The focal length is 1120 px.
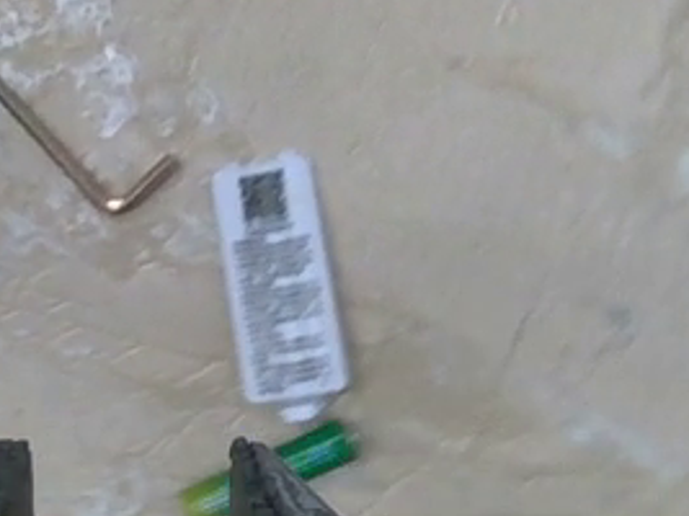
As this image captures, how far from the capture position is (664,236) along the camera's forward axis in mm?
261

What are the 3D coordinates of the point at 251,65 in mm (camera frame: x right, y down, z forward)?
(-23, -45, 266)

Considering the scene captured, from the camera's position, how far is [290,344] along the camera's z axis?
25.8 centimetres

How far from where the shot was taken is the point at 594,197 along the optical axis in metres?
0.262

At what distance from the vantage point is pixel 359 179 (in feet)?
0.868

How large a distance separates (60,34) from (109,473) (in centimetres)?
10.8

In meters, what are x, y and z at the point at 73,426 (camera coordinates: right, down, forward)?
(-0.067, 0.042, 0.269)

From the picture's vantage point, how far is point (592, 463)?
0.858ft

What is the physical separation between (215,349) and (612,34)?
0.373 feet

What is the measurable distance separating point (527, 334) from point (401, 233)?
3.6 cm

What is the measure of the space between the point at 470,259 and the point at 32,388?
0.359 ft

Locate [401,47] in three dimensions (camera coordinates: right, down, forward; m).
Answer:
(0.012, -0.048, 0.264)

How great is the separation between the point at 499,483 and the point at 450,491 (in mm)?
11

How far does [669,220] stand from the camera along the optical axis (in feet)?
0.856

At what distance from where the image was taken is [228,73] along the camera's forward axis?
26.6 centimetres

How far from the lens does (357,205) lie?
265 millimetres

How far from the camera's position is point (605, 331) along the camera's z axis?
10.30 inches

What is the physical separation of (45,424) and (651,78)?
161 mm
